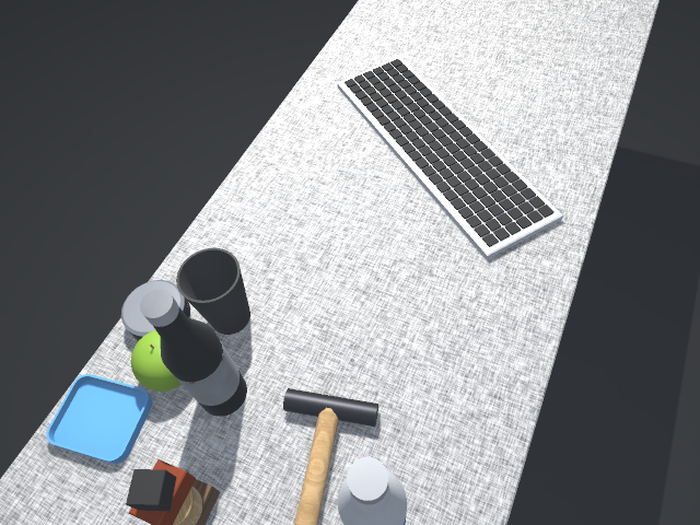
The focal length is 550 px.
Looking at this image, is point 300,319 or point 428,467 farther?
point 300,319

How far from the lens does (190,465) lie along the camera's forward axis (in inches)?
25.08

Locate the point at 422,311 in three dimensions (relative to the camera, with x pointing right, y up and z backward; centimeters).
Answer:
(9.6, -6.4, -72.7)

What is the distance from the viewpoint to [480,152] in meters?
0.852

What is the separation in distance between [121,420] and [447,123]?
0.647m

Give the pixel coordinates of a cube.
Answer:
(151, 490)

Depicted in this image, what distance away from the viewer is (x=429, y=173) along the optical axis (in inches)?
32.87

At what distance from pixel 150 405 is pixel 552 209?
1.975ft

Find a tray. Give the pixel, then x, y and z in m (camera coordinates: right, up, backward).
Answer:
(100,418), at (-0.310, -0.193, -0.672)

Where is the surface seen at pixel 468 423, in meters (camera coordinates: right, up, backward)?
(0.138, -0.188, -0.642)

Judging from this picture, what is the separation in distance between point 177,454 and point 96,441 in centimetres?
10.4

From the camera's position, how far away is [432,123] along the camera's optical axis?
0.893 metres

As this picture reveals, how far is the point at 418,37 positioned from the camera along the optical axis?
1045 millimetres

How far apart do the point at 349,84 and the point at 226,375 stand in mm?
579

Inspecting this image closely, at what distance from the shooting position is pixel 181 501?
53.8cm

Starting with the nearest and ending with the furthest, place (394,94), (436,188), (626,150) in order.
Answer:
(436,188)
(394,94)
(626,150)

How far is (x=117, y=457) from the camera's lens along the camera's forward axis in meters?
0.632

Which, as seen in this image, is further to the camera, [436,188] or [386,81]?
[386,81]

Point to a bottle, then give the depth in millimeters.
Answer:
[195, 356], 543 millimeters

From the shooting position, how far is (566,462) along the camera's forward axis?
1.316 metres
